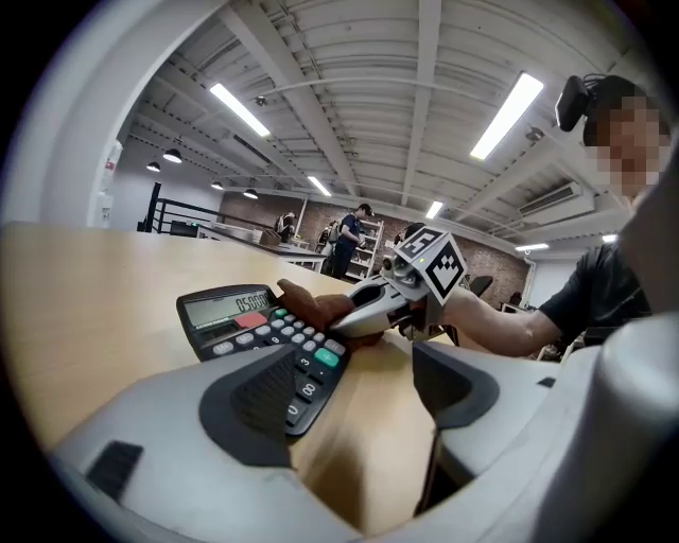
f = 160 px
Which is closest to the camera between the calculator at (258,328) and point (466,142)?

calculator at (258,328)

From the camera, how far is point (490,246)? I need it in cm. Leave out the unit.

470.9

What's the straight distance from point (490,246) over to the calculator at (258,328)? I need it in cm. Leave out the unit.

692.3

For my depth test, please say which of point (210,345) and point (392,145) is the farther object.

point (392,145)

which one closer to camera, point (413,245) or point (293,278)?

point (413,245)

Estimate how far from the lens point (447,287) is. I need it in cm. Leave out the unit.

17.3

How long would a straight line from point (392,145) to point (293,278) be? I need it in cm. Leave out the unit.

330.6

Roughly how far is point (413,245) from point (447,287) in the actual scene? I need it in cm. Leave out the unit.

6.8

